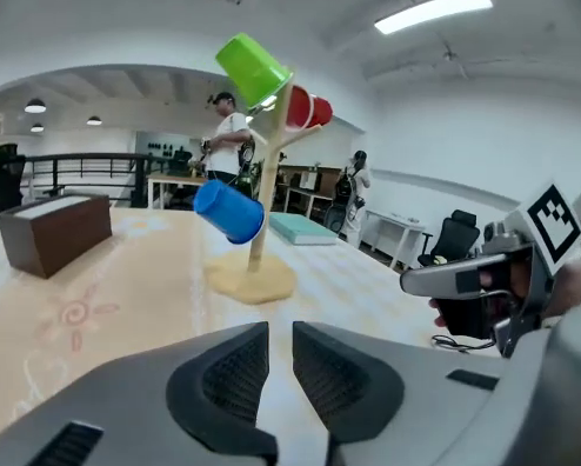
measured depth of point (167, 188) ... 292 cm
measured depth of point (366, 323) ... 25 cm
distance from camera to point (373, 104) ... 317 cm
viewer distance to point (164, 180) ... 190 cm
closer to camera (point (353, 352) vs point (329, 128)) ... Point (353, 352)
